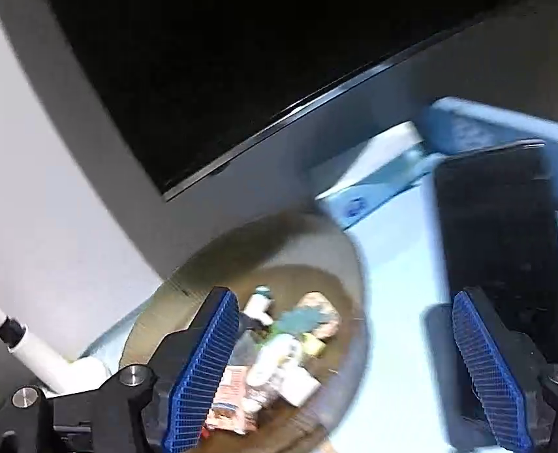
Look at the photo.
distance from camera to the point at 53,59?
1. 0.375 m 2. 0.554 m
1
Estimate the camera's range to the point at 257,370.
1. 0.152 m 2. 0.312 m 3. 0.641 m
2
Compare the depth of the point at 210,204 and the point at 239,243; which is closer to the camera?
1. the point at 210,204 2. the point at 239,243
2
From this vantage point, how far off is the point at 61,258?
1. 0.472 m 2. 0.276 m
1
Which one is closer up, the point at 491,91 or the point at 197,401?
1. the point at 197,401 2. the point at 491,91
1
Give an estimate of the distance between the point at 53,59 and the point at 197,401.
1. 0.436 m 2. 0.663 m
1
how far the point at 491,91 from the point at 61,258
1. 1.587 m 2. 0.695 m 3. 1.050 m
2
